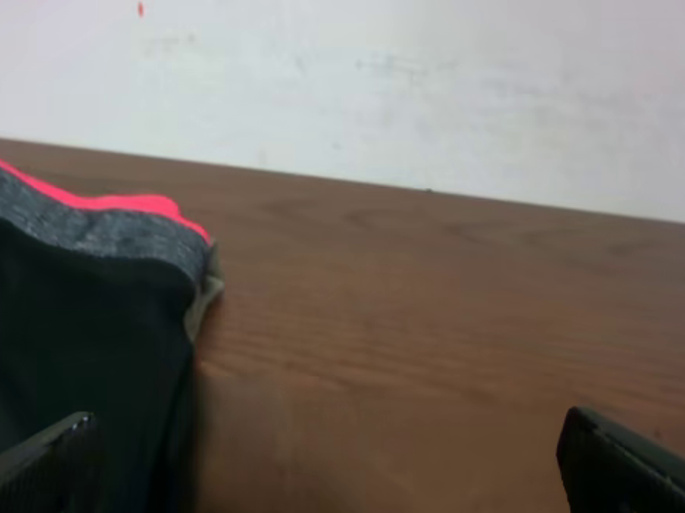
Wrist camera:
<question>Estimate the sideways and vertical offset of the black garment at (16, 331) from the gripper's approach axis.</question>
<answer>The alignment correction needed for the black garment at (16, 331) in the gripper's frame is 5.1 in to the left and 1.6 in down.</answer>
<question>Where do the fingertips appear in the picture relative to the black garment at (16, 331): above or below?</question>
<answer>The fingertips appear below the black garment at (16, 331) in the picture.</answer>
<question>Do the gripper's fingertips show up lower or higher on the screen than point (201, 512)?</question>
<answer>The gripper's fingertips are higher in the image.</answer>
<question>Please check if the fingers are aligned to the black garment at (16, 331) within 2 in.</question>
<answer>No</answer>
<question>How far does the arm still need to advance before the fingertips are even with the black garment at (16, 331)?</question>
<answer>Counting only the direction the gripper points, the black garment at (16, 331) is ahead of the jaw tips by 3.8 in.</answer>
